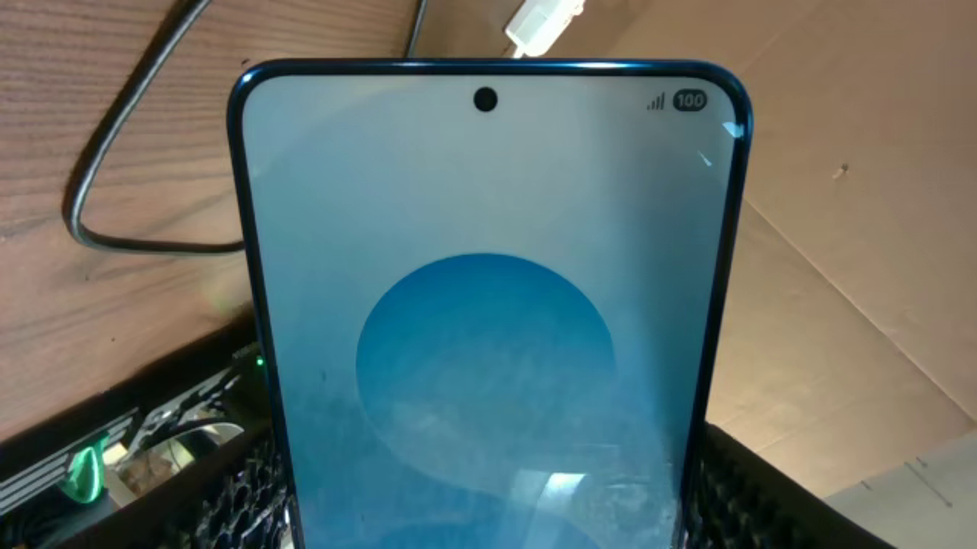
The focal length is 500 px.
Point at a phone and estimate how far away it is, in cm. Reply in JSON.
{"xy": [490, 200], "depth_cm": 7.2}
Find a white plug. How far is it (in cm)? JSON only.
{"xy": [538, 32], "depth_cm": 38.7}
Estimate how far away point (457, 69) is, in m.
0.07
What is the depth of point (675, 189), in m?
0.07
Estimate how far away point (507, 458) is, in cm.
8.5
